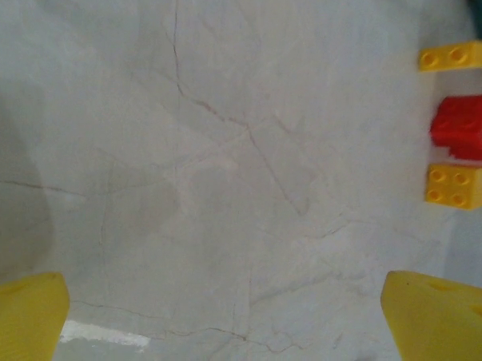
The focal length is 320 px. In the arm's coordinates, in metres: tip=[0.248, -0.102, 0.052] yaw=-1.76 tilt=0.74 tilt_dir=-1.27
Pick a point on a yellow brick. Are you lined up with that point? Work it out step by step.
Yellow brick: pixel (463, 55)
Going straight down, the gripper lands at: (166, 252)
Gap right in the image: about 0.191 m
Gap up in the image: about 0.092 m
Image right, in the arm's axes = (cos(yaw), sin(yaw)) = (cos(-1.76), sin(-1.76)) = (-0.188, -0.982)
Image up, in the arm's axes = (-sin(yaw), cos(yaw)) = (0.982, -0.188)
Move = gap right * image right + gap up * image up = 0.191 * (-0.188, -0.982) + 0.092 * (0.982, -0.188) = (0.054, -0.205) m
Target = tip + move = (0.248, -0.102) + (0.054, -0.205) = (0.302, -0.307) m
Distance to move = sqrt(0.054^2 + (-0.205)^2) = 0.212 m
Lined up (within 0.02 m)? 0.212 >= 0.02, so no
